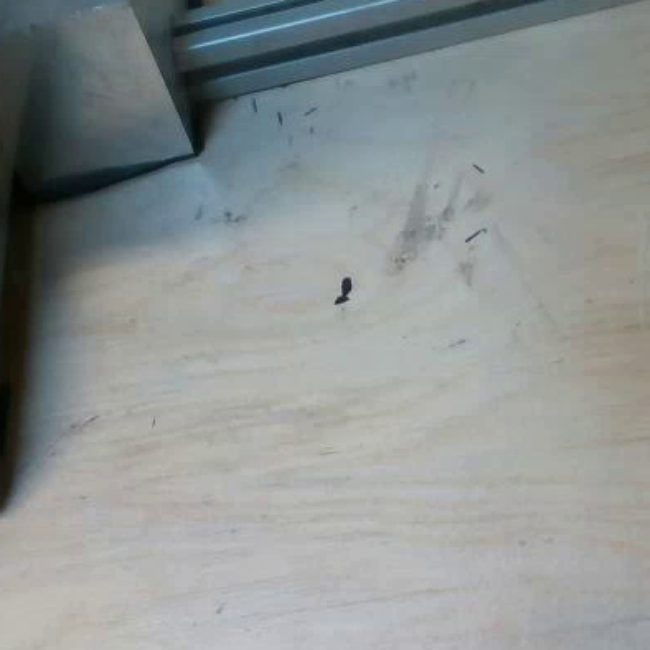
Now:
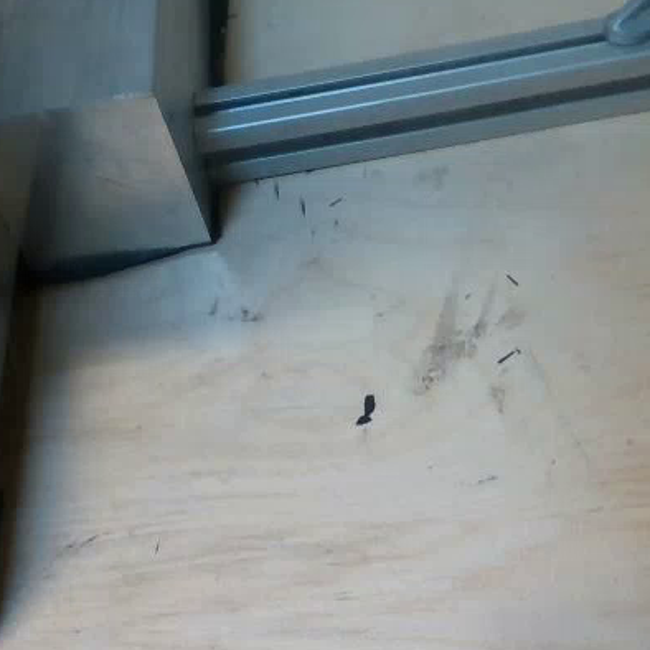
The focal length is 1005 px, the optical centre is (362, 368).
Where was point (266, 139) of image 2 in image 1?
[241, 55]
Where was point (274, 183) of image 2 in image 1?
[252, 99]
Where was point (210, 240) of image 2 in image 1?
[193, 152]
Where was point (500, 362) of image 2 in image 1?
[468, 241]
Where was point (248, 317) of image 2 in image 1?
[231, 219]
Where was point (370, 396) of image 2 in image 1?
[347, 279]
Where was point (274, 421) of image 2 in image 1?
[258, 307]
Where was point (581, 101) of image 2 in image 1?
[538, 3]
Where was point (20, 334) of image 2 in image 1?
[19, 247]
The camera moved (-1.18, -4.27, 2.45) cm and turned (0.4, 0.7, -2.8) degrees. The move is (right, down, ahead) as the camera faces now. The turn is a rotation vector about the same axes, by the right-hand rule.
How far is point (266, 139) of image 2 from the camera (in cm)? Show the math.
Same point in image 1: (241, 55)
Lens distortion: small
Corrected for the turn = (241, 55) rotated by (-0.4, -0.7, 2.8) degrees = (244, 56)
Disparity in y = 56 - 139 = -83 px
Pixels from centre = 56 - 368 = -312 px
Depth = (focal length * move down - pixels from centre * move ahead) / disparity = (1005 * (-4.27) - (-312) * 2.45) / (-83) = (-4291.35 - (-764.4)) / (-83) = -3526.95 / (-83) = 42.5 cm
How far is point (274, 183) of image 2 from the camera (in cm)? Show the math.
Same point in image 1: (252, 99)
Lens distortion: small
Corrected for the turn = (252, 99) rotated by (-0.4, -0.7, 2.8) degrees = (253, 101)
Disparity in y = 101 - 183 = -82 px
Pixels from centre = 101 - 368 = -267 px
Depth = (focal length * move down - pixels from centre * move ahead) / disparity = (1005 * (-4.27) - (-267) * 2.45) / (-82) = (-4291.35 - (-654.15)) / (-82) = -3637.2 / (-82) = 44.4 cm
